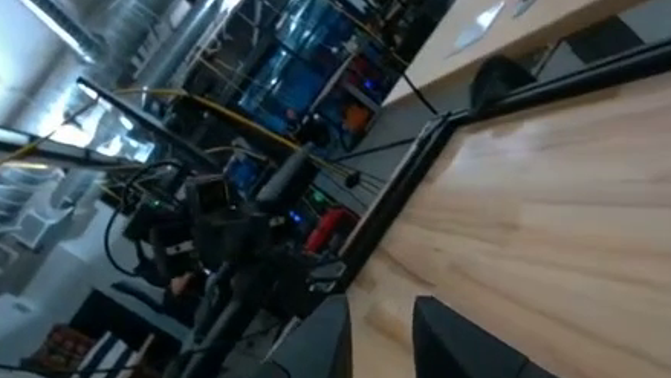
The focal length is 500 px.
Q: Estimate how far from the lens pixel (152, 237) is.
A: 23.9 inches
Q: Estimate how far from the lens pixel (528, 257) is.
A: 16.2 inches
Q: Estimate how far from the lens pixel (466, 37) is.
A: 37.8 inches
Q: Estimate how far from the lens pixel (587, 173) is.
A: 16.3 inches
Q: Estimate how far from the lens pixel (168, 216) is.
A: 26.1 inches
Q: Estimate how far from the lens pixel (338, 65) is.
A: 212.6 inches
